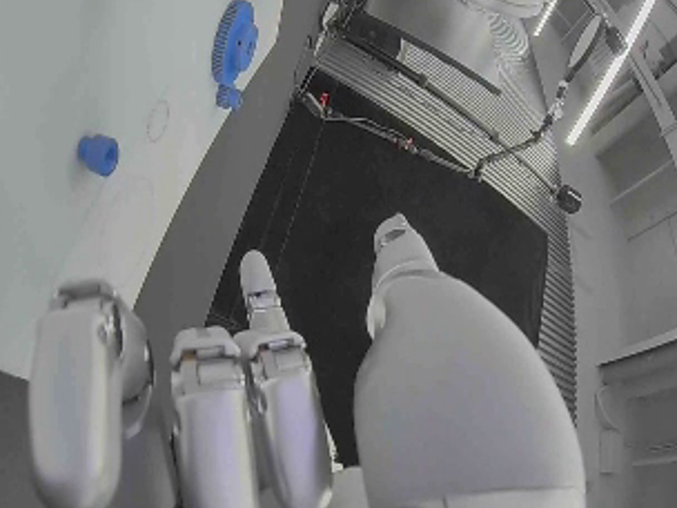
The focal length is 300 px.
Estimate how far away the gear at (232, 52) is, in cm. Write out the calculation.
Real size: about 5.9 cm
Opposite edges: (225, 82), (245, 0)
Size in the image = sqrt((245 - 225)^2 + (82 - 0)^2) = 84 px
Distance from the camera = focal length * real size / size in the image = 300 * 5.9 / 84 = 21.1 cm
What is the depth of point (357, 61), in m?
1.223
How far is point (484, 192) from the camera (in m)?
1.200
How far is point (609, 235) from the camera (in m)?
2.035
